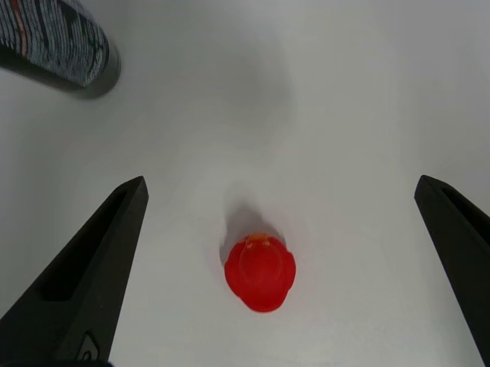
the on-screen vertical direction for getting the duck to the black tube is up
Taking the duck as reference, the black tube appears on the left side in the photo.
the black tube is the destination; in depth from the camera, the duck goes closer
